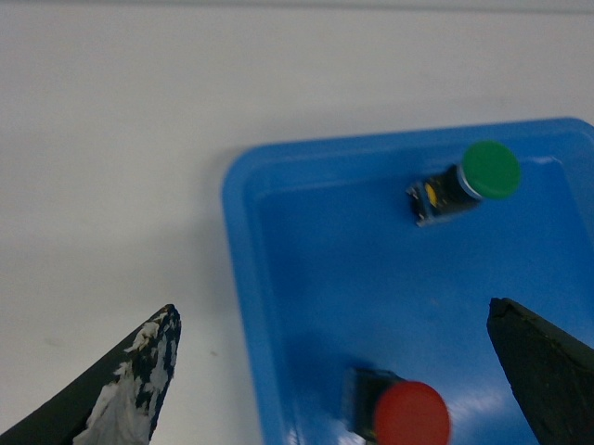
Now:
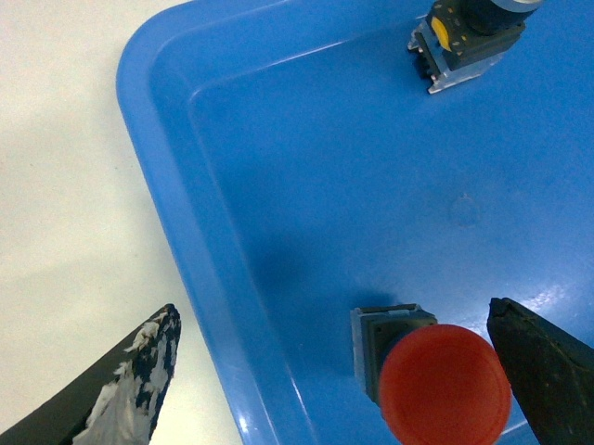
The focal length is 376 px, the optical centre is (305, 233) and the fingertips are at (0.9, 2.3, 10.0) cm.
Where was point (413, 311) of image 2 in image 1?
[392, 375]
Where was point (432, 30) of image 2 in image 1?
[425, 189]
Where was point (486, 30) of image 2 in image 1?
[458, 200]
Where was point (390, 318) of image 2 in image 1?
[376, 376]
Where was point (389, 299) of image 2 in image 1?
[373, 365]
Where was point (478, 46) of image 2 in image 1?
[452, 207]
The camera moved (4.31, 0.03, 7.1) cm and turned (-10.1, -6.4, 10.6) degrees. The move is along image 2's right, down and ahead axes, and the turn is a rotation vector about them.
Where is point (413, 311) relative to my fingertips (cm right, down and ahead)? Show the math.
Match in image 1: (392, 375)
Lens distortion: small
Without the rotation = (392, 375) rotated by (10.1, 6.4, -10.6) degrees = (451, 285)
Shift in x = 451 - 413 = 38 px
Pixels from centre = 451 - 305 = 146 px
Depth = (focal length × move right - pixels from centre × move ahead) / shift = (376 × 4.31 - 146 × 7.1) / 38 = (1620.56 - 1036.6) / 38 = 583.96 / 38 = 15.4 cm
Right of the camera = (x - centre x) × depth / focal length = (413 - 305) × 15.4 / 376 = 4.4 cm
Down from the camera = (y - centre y) × depth / focal length = (311 - 233) × 15.4 / 376 = 3.2 cm
From the fingertips = (right, down, depth) - fingertips = (4.4, 3.2, 15.4) - (0.9, 2.3, 10.0) = (3.5, 0.9, 5.4) cm
Would the fingertips close on that exact spot? no
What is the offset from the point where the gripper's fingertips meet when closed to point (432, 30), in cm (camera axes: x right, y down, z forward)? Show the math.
Match in image 1: (425, 189)
Lens distortion: too large to triangulate
Depth by eye ≈ 15.8 cm
Right of the camera ≈ 5.4 cm
Down from the camera ≈ -8.7 cm
From the fingertips = (right, down, depth) - fingertips = (5.4, -8.7, 15.8) - (0.9, 2.3, 10.0) = (4.5, -11.0, 5.8) cm
Would the fingertips close on that exact spot? no
